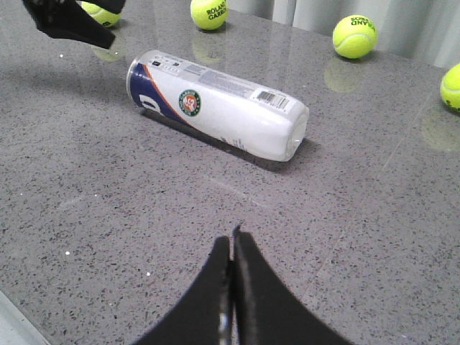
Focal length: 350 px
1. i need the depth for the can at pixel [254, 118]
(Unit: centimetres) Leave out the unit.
35.0
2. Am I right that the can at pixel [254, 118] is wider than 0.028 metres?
Yes.
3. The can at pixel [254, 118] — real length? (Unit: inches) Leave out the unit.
8.5
